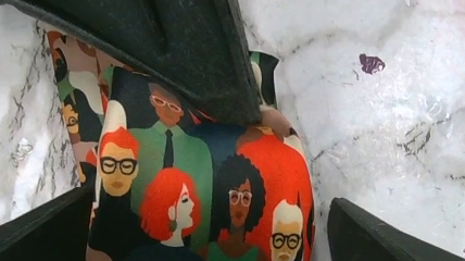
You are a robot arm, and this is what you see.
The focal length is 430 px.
Question: What distance lies between the necktie seen at (168,159) and the tips of the gripper?
Answer: 3.7cm

